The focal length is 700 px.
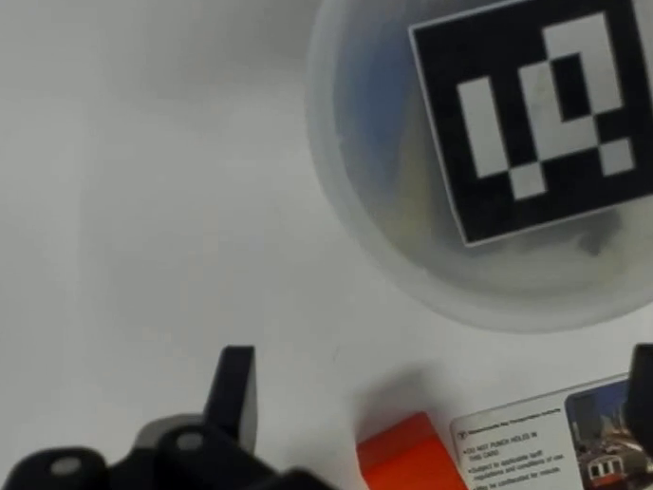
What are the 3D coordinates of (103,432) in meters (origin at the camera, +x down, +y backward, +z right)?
(0.071, -0.259, -0.084)

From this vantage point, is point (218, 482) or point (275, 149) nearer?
point (218, 482)

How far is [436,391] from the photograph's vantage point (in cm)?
25.9

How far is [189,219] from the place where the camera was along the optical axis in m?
0.25

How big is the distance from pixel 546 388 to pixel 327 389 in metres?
0.08

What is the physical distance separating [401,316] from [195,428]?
5.93 inches

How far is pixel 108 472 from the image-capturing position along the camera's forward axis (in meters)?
0.11

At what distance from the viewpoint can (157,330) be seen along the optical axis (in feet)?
0.84

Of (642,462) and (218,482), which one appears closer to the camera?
(218,482)

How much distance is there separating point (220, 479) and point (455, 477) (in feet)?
0.48

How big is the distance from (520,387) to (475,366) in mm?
19

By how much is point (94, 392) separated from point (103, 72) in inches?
4.62

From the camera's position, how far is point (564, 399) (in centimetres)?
25.9

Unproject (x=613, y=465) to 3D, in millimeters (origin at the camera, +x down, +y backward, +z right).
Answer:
(83, -261, 108)

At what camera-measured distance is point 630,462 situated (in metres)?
0.26

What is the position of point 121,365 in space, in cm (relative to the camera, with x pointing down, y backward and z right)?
(4.5, -25.7, -7.7)

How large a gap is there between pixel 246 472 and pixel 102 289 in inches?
6.65

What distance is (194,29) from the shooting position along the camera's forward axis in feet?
0.82

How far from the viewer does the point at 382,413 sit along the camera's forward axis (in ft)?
0.85

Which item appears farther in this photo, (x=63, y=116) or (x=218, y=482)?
(x=63, y=116)

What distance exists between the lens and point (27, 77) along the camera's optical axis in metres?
0.25
